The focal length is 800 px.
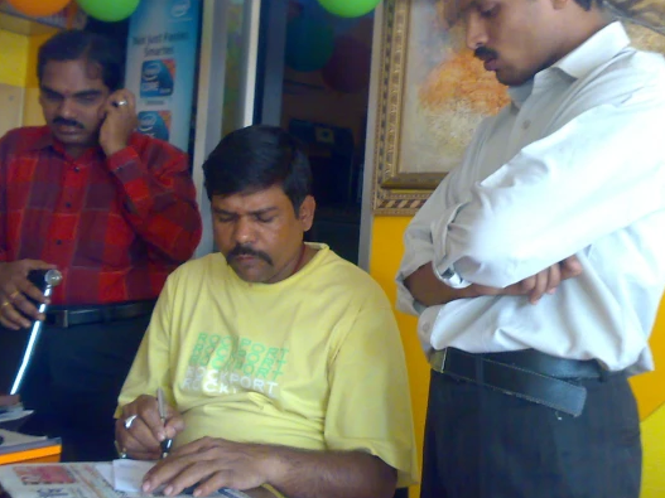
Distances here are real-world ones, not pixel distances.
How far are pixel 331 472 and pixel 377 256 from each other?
0.97 metres

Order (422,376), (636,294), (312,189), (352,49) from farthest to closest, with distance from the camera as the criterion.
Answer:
(352,49), (422,376), (312,189), (636,294)

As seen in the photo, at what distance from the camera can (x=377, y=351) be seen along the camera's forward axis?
1.54 m

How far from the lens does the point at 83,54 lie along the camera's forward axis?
7.31 feet

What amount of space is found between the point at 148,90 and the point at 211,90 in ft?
1.14

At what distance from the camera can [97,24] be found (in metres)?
3.38

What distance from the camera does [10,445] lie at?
4.16ft

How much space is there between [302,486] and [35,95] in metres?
2.65

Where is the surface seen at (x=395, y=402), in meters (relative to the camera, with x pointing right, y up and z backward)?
(0.12, -0.28, -1.50)

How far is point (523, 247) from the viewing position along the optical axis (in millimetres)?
1007

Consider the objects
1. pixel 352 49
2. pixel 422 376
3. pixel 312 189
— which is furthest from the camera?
pixel 352 49

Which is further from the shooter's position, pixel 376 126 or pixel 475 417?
pixel 376 126

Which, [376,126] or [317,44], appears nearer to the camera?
[376,126]

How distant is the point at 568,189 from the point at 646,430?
985 mm

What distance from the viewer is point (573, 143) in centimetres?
103

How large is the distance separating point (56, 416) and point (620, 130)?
1463 millimetres

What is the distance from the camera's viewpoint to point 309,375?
1.52 metres

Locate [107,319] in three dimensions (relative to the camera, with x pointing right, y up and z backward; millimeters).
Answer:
(-569, -179, -2033)

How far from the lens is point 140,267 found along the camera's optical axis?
231 centimetres

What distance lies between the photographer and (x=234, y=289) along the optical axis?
5.59 ft

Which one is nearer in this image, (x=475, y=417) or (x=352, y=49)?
(x=475, y=417)

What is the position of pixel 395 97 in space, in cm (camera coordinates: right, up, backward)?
(18, 42, -224)

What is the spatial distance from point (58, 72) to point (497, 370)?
1.59 metres
